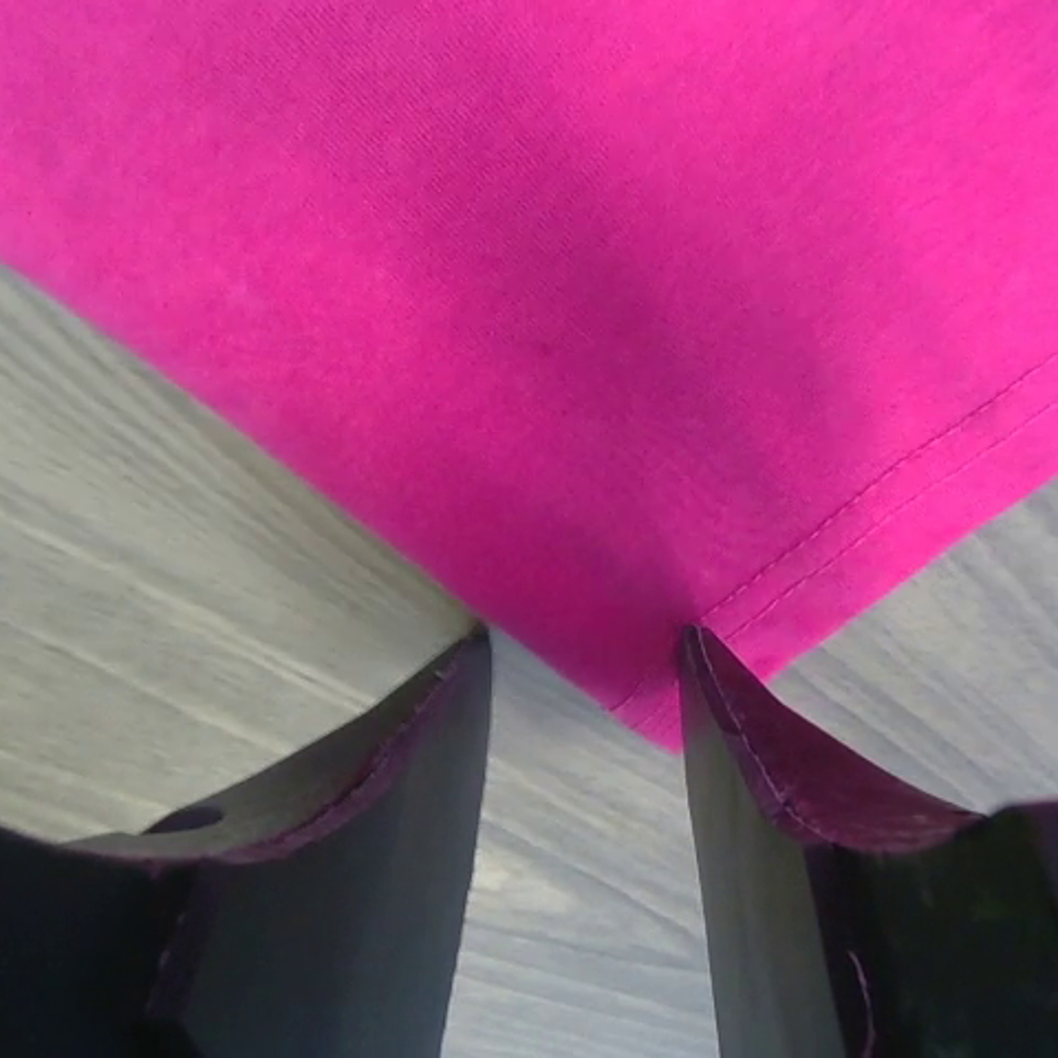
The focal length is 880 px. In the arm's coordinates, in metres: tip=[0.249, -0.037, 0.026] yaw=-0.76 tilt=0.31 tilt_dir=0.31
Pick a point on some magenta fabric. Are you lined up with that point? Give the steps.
Magenta fabric: pixel (668, 314)
Going straight down, the gripper lands at: (579, 635)
Error right in the picture ≈ 0.014 m
Error up in the picture ≈ 0.058 m
Picture right, in the arm's axes = (cos(yaw), sin(yaw)) = (cos(-0.76), sin(-0.76)) = (0.725, -0.689)
Picture up, in the arm's axes = (-sin(yaw), cos(yaw)) = (0.689, 0.725)
Move = error right × picture right + error up × picture up = 0.014 × (0.725, -0.689) + 0.058 × (0.689, 0.725) = (0.050, 0.032) m
Goal = tip + move = (0.249, -0.037) + (0.050, 0.032) = (0.299, -0.005) m
Length of the move = √(0.050² + 0.032²) = 0.059 m
Lined up (within 0.02 m)? 0.059 ≥ 0.02, so no
